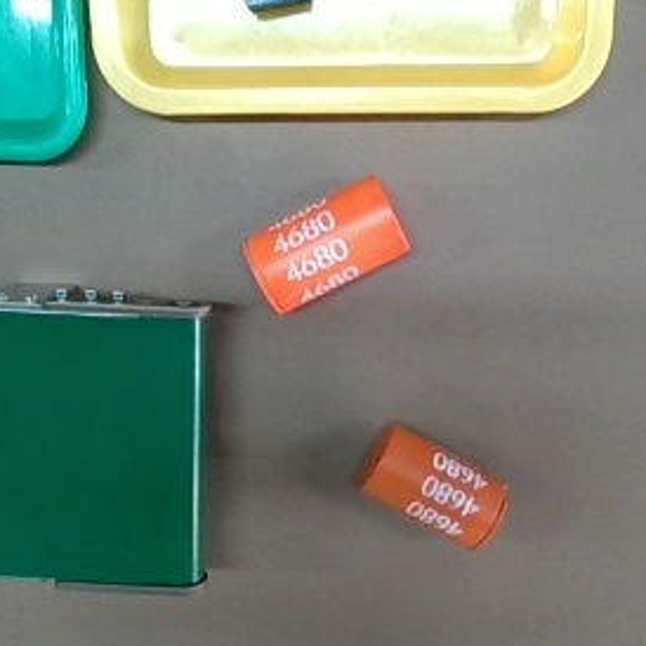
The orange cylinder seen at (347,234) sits 48.0 cm from the camera.
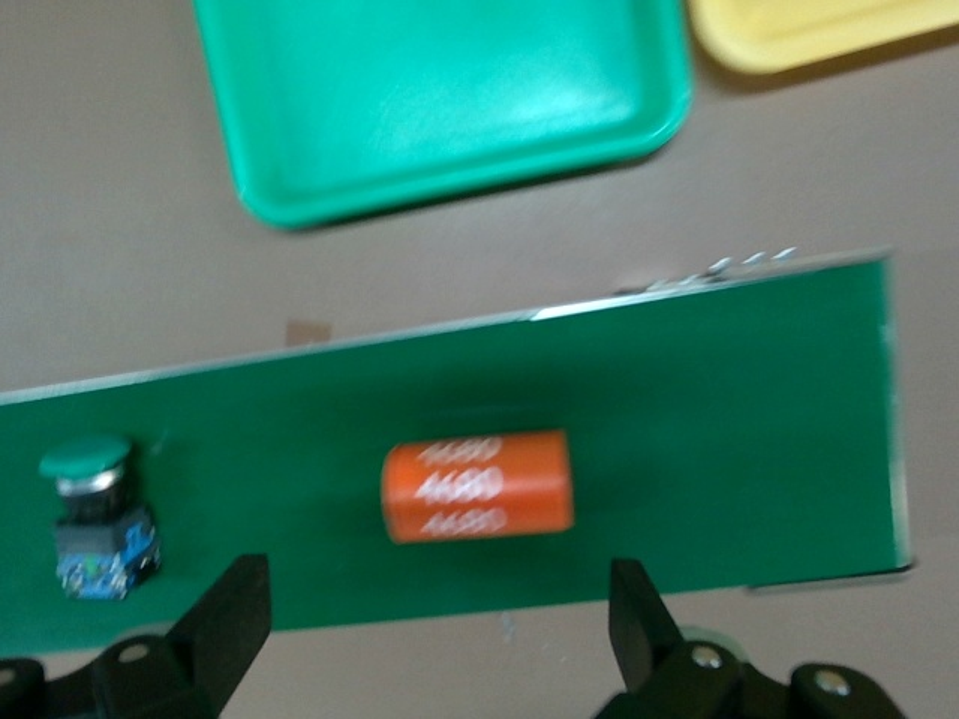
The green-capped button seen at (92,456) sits 30.2 cm from the camera.
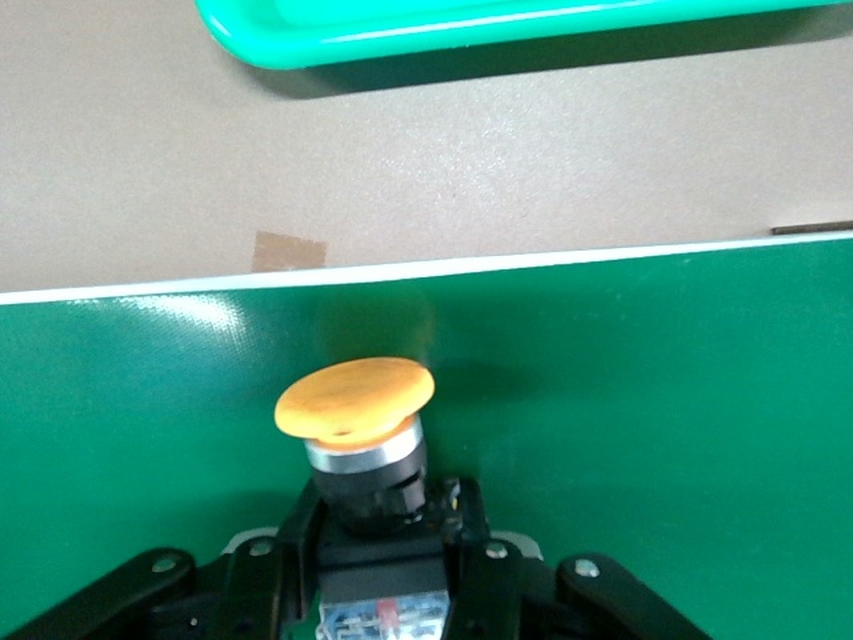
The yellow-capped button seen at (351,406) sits 12.4 cm from the camera.
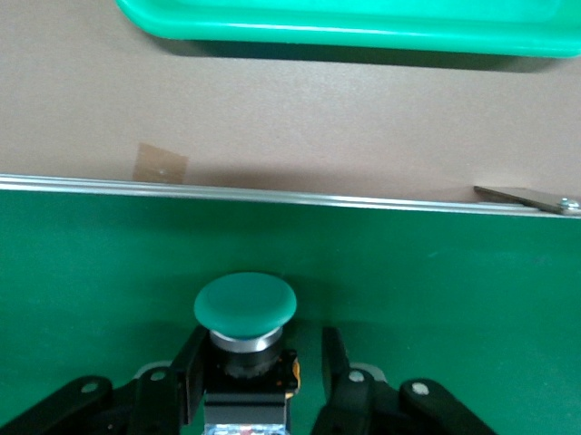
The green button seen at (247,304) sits 13.1 cm from the camera.
